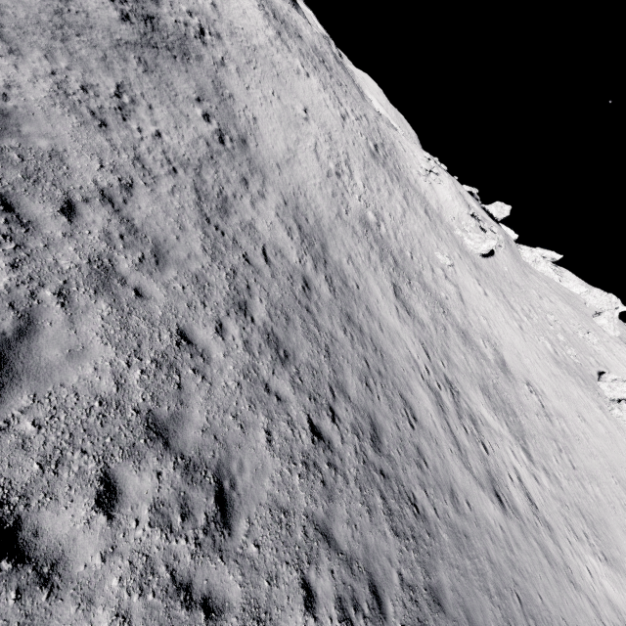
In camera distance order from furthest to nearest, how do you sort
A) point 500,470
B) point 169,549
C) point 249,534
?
point 500,470
point 249,534
point 169,549

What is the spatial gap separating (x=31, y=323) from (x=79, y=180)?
4.13 m

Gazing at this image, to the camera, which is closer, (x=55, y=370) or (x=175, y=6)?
(x=55, y=370)

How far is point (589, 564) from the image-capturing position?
50.1 feet

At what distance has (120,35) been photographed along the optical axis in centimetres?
1182

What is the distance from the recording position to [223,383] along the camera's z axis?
7133mm

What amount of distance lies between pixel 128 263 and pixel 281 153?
12949 millimetres

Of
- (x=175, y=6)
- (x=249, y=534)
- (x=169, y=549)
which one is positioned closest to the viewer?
(x=169, y=549)

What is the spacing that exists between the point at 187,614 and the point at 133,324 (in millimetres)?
4904

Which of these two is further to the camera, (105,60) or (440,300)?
(440,300)

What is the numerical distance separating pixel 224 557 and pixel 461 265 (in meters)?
31.4

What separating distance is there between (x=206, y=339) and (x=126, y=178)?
511cm

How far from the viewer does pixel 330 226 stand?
17438 mm

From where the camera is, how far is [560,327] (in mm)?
36500

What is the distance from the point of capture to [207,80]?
49.5ft

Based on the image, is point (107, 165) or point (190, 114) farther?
point (190, 114)

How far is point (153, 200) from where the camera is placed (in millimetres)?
8812

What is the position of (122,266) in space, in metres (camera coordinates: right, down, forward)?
(-4.25, -1.04, 6.99)

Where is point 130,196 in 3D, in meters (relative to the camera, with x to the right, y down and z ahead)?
(-4.84, -3.10, 8.30)

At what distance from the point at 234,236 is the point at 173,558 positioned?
8702 millimetres

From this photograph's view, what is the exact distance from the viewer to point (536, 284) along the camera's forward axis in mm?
43344

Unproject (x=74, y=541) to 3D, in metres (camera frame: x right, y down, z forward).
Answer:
(-3.15, 3.02, 4.14)

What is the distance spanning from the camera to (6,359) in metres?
4.69
